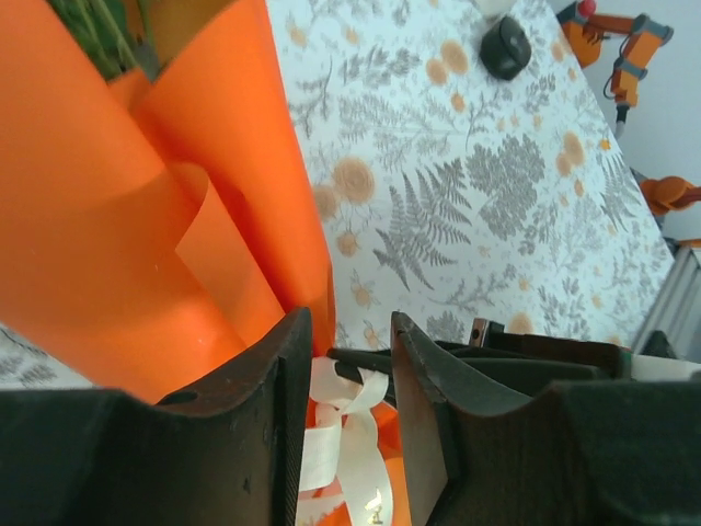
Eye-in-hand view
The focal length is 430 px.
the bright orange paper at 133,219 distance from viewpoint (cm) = 17.9
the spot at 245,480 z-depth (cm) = 6.8
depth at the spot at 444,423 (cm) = 6.7
